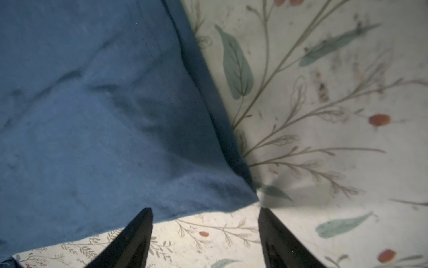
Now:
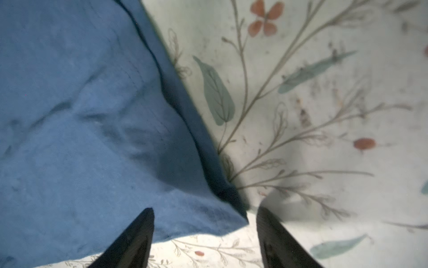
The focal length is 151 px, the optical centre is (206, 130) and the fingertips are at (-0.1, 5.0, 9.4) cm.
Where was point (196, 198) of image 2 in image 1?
[207, 175]
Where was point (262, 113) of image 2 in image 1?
[281, 87]
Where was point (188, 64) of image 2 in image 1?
[209, 33]
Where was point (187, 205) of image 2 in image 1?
[196, 183]
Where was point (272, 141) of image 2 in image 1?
[288, 117]
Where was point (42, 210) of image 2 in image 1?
[40, 189]
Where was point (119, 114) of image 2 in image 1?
[132, 85]
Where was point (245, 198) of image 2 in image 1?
[256, 176]
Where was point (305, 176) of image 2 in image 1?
[318, 153]
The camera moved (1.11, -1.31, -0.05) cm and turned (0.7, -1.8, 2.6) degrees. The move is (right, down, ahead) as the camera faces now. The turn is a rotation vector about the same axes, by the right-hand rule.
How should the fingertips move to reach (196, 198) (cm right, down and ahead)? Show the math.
Match in image 1: (207, 175)
Lens distortion: small
With the camera's turn undone = (207, 175) rotated by (-0.7, 1.8, -2.6) degrees = (214, 177)
Shift in y = 177 - 198 = -21 px
Pixels from centre = 177 - 130 = 47 px
Depth = (focal length * move down - pixels from centre * move ahead) / shift = (151 * (-1.31) - 47 * (-0.05)) / (-21) = (-197.81 - (-2.35)) / (-21) = -195.46 / (-21) = 9.3 cm
Right of the camera ~ -0.6 cm
Down from the camera ~ 4.0 cm
From the fingertips = (right, down, depth) - fingertips = (-0.6, 4.0, 9.3) - (-0.1, 5.0, 9.4) = (-0.5, -1.0, -0.1) cm
Between the fingers? maybe
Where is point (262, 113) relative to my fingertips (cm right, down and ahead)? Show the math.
Match in image 1: (281, 87)
Lens distortion: small
With the camera's turn undone = (281, 87) rotated by (-0.7, 1.8, -2.6) degrees = (285, 85)
Shift in y = 85 - 113 = -28 px
Pixels from centre = 85 - 130 = -45 px
Depth = (focal length * move down - pixels from centre * move ahead) / shift = (151 * (-1.31) - (-45) * (-0.05)) / (-28) = (-197.81 - 2.25) / (-28) = -200.06 / (-28) = 7.1 cm
Right of the camera = (x - centre x) * depth / focal length = (262 - 206) * 7.1 / 151 = 2.6 cm
Down from the camera = (y - centre y) * depth / focal length = (113 - 130) * 7.1 / 151 = -0.8 cm
From the fingertips = (right, down, depth) - fingertips = (2.6, -0.8, 7.1) - (-0.1, 5.0, 9.4) = (2.7, -5.8, -2.3) cm
Between the fingers? no
